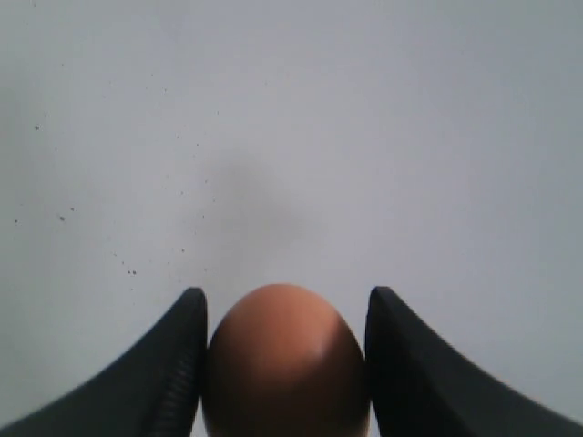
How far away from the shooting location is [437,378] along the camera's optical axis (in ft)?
0.252

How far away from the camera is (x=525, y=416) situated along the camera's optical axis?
2.60 inches

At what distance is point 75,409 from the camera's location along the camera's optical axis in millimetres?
66

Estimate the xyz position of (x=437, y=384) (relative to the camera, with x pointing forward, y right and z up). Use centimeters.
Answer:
(7.5, 2.4, -3.1)

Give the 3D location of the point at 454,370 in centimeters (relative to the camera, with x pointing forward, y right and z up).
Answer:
(7.9, 2.9, -3.0)

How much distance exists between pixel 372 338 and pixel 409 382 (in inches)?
1.00

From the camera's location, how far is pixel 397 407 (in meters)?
0.093

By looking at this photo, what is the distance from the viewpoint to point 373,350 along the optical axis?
11.1 centimetres

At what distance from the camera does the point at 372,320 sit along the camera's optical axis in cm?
11.1

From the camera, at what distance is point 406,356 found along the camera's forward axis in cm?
8.8

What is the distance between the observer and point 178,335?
0.296ft

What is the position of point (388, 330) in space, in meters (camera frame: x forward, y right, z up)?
(0.098, 0.021, -0.029)

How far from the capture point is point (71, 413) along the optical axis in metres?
0.065
